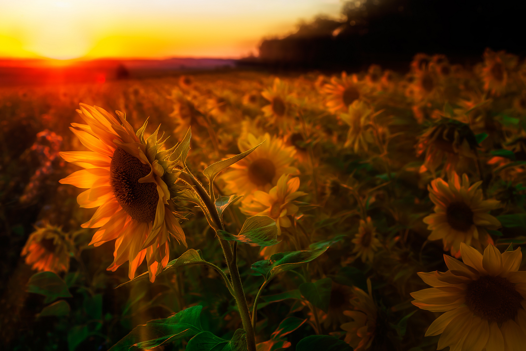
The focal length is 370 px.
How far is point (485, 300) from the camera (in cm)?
40.0
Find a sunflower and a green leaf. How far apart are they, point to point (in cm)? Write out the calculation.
Sunflower: at (124, 189), depth ≈ 41.2 cm
Green leaf: at (292, 258), depth ≈ 38.5 cm
Offset in the image plane ≈ 19.7 cm
Depth offset = 41.2 - 38.5 = 2.7 cm
Total distance = √(offset in the image plane² + depth offset²) = √(19.7² + 2.7²) = 19.9 cm
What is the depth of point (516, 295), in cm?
39.9
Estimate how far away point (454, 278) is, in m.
0.398
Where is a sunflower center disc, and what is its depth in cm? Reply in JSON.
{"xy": [131, 186], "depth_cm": 40.9}
